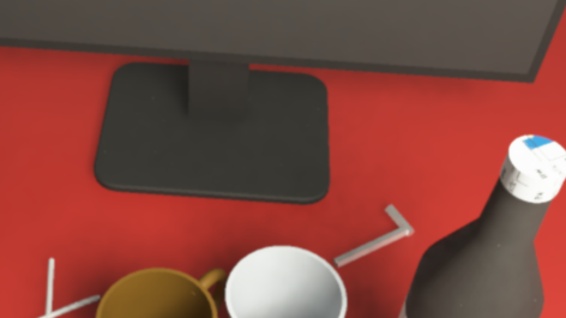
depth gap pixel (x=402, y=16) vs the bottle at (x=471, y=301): 9.3 inches
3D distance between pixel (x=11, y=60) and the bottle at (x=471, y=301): 22.9 inches
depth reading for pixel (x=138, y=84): 34.3 inches
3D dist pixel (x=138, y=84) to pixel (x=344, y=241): 10.5 inches
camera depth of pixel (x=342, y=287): 25.1 inches
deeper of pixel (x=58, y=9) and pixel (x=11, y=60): pixel (x=11, y=60)
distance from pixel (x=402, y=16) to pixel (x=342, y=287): 9.5 inches
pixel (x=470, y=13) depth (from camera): 28.9 inches
